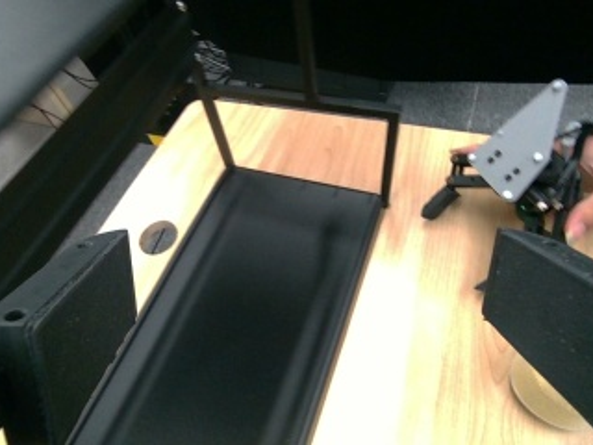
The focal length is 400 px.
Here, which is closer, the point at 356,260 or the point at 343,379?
the point at 343,379

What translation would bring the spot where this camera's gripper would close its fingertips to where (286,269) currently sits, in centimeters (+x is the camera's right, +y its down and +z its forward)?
(-1.1, 3.9, 28.3)

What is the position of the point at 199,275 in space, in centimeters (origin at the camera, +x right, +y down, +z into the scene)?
(-9.8, 5.3, 40.0)

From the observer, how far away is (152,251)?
16.67 inches

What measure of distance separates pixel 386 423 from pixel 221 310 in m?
0.170

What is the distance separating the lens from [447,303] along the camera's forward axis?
0.375 metres

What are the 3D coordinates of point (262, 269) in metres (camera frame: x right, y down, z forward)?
(-0.035, 0.047, 0.398)

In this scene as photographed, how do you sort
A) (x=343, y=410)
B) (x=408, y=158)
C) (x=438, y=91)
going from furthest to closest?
(x=438, y=91) > (x=408, y=158) > (x=343, y=410)

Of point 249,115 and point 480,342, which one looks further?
point 249,115

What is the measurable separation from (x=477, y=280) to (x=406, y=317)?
7.6cm

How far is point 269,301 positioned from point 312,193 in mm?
131

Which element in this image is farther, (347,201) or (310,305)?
(347,201)

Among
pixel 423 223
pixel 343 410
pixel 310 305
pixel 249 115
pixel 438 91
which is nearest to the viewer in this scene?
pixel 343 410

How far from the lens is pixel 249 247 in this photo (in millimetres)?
414

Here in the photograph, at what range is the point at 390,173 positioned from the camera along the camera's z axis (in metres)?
0.403

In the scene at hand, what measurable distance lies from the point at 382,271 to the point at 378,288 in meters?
0.018

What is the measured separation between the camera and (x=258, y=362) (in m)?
0.349

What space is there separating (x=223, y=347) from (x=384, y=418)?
0.147 m

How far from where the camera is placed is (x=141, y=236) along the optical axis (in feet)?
1.430

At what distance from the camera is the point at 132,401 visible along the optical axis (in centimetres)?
33.7

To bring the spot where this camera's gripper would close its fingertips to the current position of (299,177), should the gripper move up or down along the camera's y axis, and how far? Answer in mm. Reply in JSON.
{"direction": "up", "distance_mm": 60}

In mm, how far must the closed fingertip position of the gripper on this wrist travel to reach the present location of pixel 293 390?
258

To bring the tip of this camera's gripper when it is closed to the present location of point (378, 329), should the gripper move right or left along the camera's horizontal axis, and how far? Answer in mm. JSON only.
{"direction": "right", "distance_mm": 72}

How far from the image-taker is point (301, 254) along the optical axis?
405 mm

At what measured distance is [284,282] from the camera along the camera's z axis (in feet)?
1.277

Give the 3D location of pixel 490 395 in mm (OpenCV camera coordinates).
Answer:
(154, 138, 332)

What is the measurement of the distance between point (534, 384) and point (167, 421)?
297 millimetres
